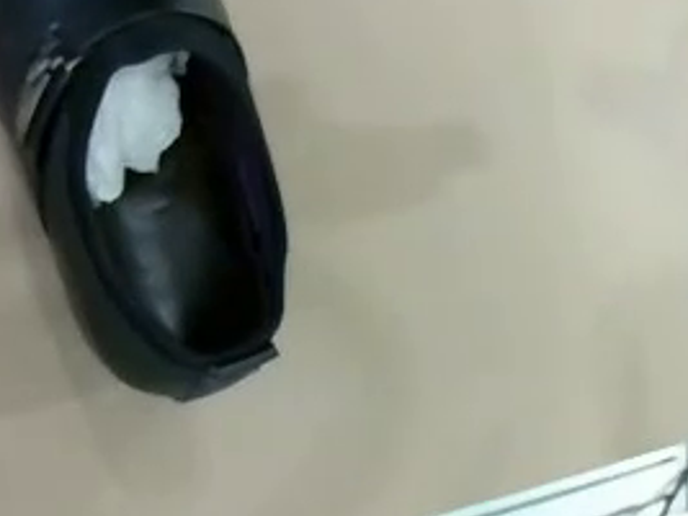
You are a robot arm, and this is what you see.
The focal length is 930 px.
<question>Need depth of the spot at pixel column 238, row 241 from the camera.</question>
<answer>Estimated at 12.7 inches.</answer>
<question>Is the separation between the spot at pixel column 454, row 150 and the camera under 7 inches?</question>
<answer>No.</answer>
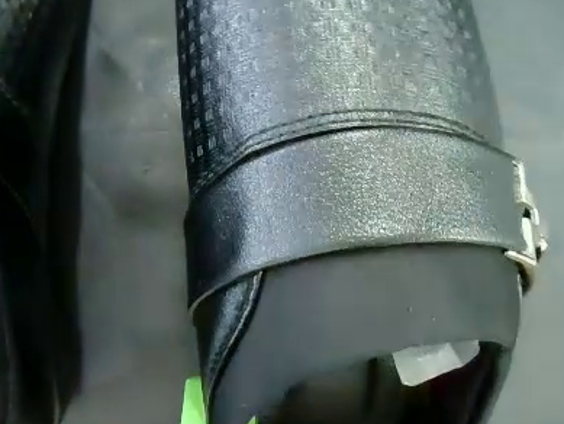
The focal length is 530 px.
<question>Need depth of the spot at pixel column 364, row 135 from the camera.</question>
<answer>Estimated at 3.6 inches.</answer>
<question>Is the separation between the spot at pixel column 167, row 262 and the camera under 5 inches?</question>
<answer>No.</answer>
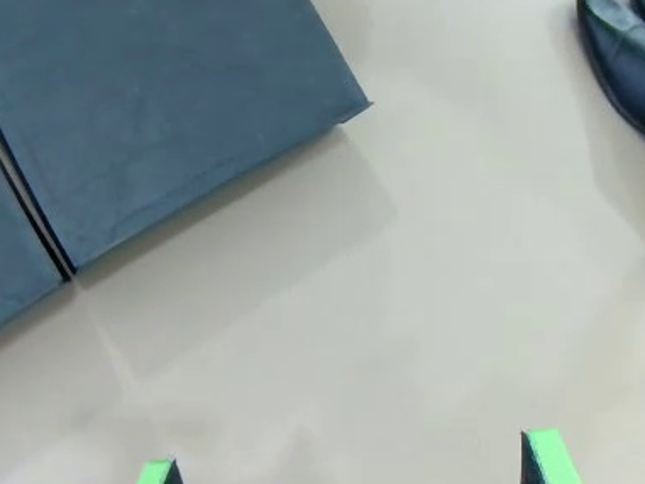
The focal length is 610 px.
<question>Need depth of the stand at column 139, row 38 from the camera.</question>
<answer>Estimated at 13.8 inches.</answer>
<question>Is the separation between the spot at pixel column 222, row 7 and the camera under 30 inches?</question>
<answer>Yes.</answer>
